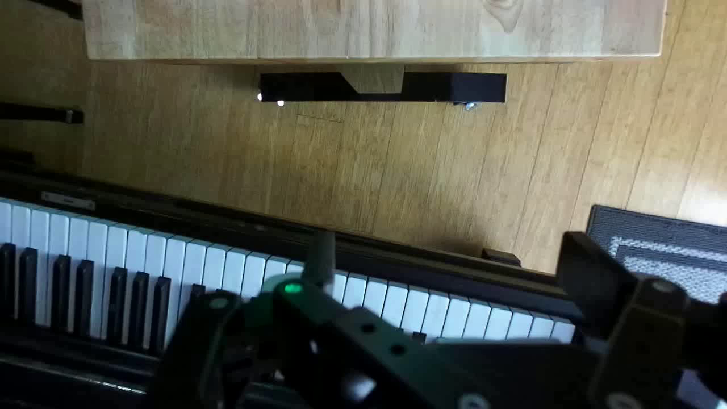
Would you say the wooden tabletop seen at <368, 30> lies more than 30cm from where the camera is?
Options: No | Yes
Yes
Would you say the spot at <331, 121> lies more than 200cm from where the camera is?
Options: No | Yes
No
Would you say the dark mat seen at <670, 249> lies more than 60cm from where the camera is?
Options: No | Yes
Yes
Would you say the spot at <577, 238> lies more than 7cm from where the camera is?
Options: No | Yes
Yes
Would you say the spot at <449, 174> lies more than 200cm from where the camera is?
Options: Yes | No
No
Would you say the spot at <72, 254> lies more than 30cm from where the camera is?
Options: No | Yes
Yes
